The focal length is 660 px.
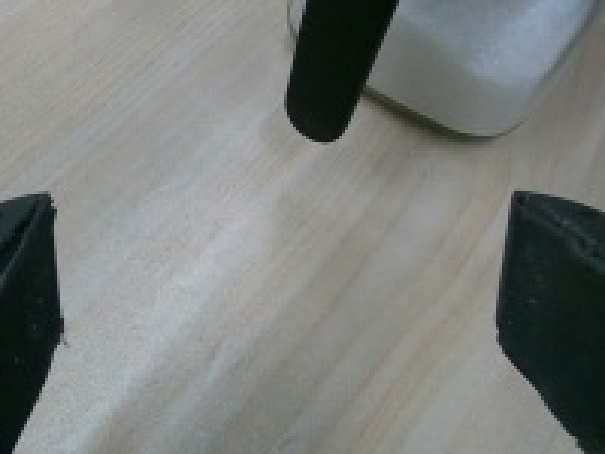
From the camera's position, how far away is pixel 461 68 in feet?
0.517

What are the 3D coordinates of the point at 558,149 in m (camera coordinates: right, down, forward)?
(0.068, -0.021, 0.184)

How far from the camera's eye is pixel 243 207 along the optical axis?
6.25 inches

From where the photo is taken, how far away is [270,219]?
15.8cm

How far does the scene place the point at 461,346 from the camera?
14.9cm

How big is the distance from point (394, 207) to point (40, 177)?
8.7cm

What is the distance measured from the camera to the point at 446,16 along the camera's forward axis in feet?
0.486

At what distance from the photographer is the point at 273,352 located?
0.463 feet

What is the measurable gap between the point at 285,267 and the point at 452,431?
48 mm

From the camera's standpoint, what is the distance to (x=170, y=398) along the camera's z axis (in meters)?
0.132

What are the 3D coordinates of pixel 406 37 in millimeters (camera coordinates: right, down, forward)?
(24, -45, 156)

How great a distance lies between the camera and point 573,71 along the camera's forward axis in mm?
201

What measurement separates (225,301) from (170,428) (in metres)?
0.029

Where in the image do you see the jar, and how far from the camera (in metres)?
[479, 4], 0.143 metres

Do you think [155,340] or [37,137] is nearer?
[155,340]

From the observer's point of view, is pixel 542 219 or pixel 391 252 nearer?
pixel 542 219

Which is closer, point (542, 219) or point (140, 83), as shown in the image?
point (542, 219)

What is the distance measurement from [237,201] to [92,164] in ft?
0.122
